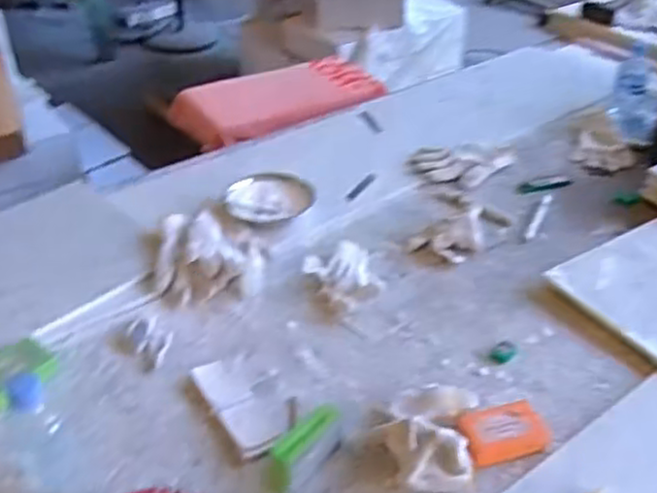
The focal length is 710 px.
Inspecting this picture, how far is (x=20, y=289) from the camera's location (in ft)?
3.72

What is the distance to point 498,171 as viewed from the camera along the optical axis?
138.7 cm

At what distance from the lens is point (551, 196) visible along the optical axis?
4.285ft

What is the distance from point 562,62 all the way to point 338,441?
1286 millimetres

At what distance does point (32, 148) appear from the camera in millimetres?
1919

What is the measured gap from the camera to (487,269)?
1.16 meters

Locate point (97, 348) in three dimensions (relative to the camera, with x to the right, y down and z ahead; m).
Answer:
(-0.313, 0.140, 0.966)

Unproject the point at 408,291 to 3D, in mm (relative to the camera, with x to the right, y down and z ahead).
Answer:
(123, 70, 1093)

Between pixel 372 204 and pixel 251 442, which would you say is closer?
pixel 251 442

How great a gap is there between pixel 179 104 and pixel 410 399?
145.4 centimetres

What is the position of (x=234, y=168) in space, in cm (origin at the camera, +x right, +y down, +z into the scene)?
(-17.7, -14.6, 135.7)

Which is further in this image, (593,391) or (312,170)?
(312,170)

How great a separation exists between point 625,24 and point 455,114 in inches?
33.02

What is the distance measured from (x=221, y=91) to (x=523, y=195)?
41.98 inches

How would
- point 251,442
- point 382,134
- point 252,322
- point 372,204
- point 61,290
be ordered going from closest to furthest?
point 251,442 < point 252,322 < point 61,290 < point 372,204 < point 382,134

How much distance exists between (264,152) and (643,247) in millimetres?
710

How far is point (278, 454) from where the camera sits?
76.5cm

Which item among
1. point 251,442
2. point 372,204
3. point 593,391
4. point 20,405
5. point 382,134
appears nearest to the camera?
point 20,405

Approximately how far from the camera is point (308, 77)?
2.08 meters

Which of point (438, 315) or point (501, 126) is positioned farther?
point (501, 126)

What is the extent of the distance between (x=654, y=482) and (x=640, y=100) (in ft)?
3.40

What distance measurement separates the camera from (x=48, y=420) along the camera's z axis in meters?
0.74

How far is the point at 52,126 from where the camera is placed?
6.486ft
